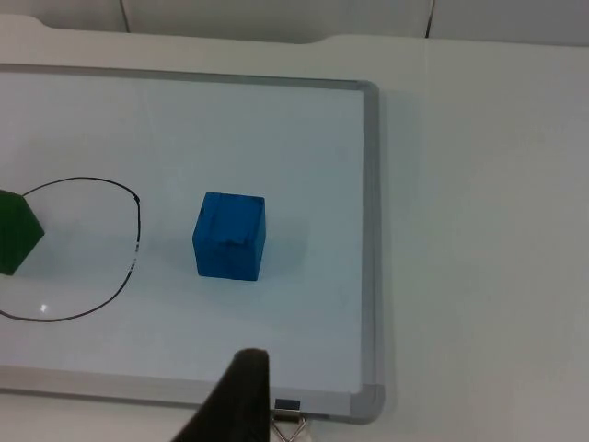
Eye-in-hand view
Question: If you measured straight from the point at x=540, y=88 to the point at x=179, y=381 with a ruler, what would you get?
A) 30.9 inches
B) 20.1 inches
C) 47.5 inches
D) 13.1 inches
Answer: B)

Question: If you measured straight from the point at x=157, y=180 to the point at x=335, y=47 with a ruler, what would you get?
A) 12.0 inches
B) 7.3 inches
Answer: A)

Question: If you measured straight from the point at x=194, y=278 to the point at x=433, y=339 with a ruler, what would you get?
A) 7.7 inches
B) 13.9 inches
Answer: A)

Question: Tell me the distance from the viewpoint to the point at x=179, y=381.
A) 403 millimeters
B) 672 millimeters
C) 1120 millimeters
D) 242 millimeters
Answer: A)

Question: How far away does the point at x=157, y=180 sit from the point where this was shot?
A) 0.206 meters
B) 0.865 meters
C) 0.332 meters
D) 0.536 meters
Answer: D)

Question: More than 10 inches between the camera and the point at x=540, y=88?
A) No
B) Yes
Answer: B)

